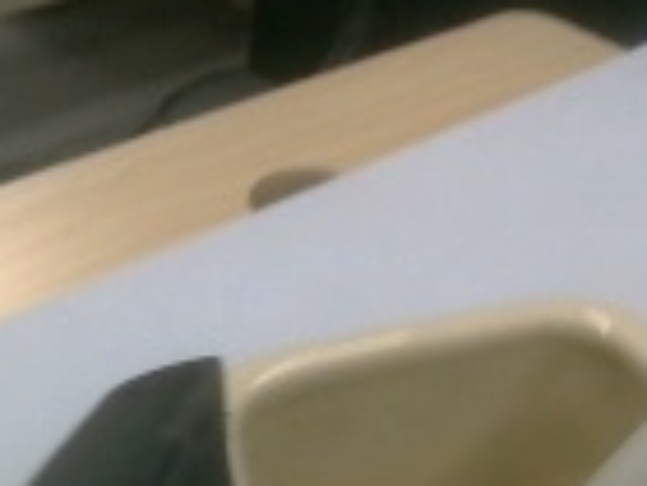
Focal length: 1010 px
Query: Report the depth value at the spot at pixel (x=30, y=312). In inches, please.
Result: 13.1 inches.
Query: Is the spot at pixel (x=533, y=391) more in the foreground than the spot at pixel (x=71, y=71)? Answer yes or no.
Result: Yes.
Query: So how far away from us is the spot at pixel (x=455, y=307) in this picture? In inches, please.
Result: 13.6 inches.
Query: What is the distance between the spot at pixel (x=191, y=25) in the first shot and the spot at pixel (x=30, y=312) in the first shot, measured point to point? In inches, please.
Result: 74.3 inches.
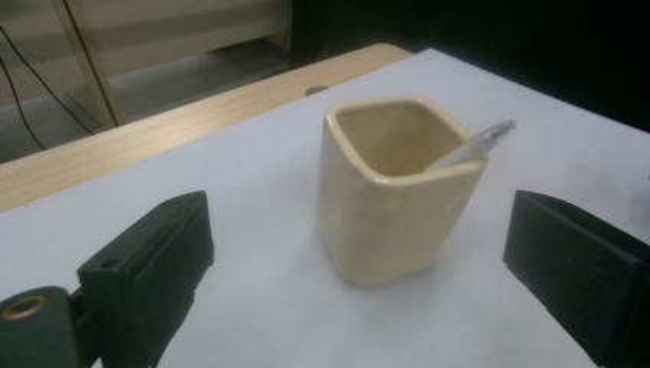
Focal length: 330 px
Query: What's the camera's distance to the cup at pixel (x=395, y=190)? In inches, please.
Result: 6.6 inches.
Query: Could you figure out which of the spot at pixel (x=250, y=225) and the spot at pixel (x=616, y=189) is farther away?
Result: The spot at pixel (x=616, y=189).
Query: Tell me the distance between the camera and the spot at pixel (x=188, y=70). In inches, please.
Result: 72.8 inches.
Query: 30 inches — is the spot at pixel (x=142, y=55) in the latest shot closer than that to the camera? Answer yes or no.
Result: No.
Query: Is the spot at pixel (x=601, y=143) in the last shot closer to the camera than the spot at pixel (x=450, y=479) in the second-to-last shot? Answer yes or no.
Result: No.
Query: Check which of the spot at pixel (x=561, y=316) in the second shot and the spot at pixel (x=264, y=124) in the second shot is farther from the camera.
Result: The spot at pixel (x=264, y=124) in the second shot.
